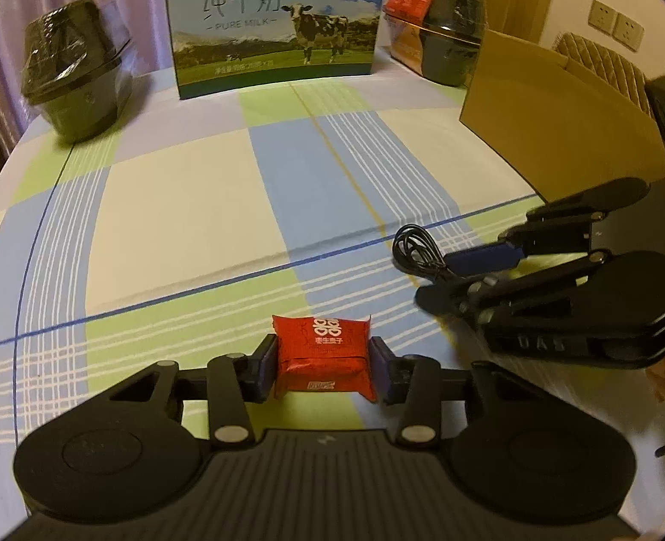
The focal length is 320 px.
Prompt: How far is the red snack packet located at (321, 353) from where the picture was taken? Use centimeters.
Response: Approximately 14.2 cm.

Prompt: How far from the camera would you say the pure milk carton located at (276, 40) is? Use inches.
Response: Around 12.5 in.

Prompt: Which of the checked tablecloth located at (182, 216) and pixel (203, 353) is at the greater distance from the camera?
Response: I think the checked tablecloth located at (182, 216).

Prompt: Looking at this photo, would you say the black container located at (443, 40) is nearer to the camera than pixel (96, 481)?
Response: No.

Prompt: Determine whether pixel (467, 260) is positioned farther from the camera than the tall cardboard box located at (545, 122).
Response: No.

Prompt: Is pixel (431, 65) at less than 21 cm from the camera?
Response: No.

